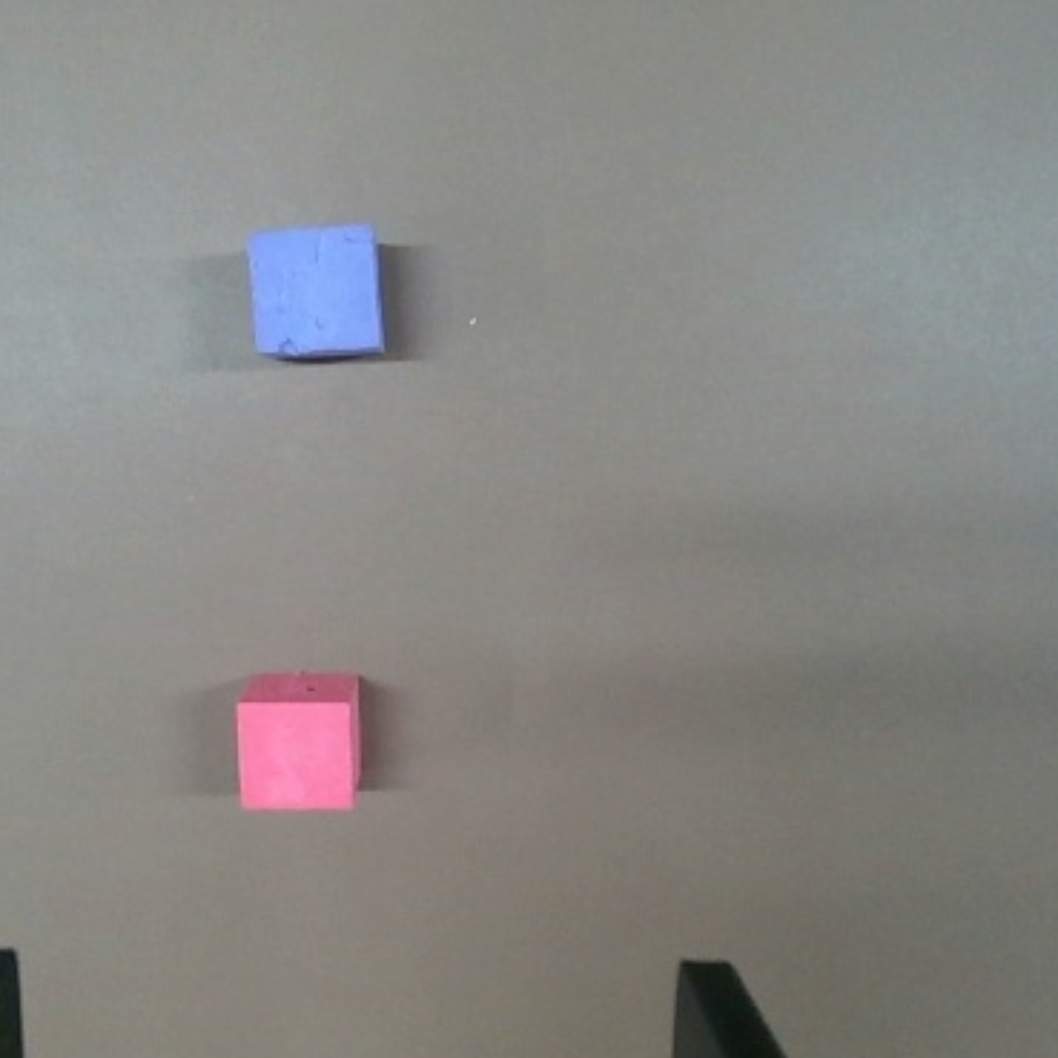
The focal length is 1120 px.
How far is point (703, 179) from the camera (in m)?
0.588
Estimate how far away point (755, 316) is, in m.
0.600
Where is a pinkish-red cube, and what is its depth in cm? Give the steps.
Location: (299, 718)
Endpoints: (299, 675), (299, 807)
Apparent size = 807 - 675 = 132 px
Physical size ~ 7.2 cm
Distance = focal length * physical size / apparent size = 1120 * 7.2 / 132 = 61.1 cm
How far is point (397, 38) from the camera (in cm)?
57.7
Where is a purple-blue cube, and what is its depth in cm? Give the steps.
Location: (316, 305)
Endpoints: (312, 226), (320, 355)
Apparent size = sqrt((320 - 312)**2 + (355 - 226)**2) = 129 px
Physical size ~ 6.2 cm
Distance = focal length * physical size / apparent size = 1120 * 6.2 / 129 = 53.8 cm
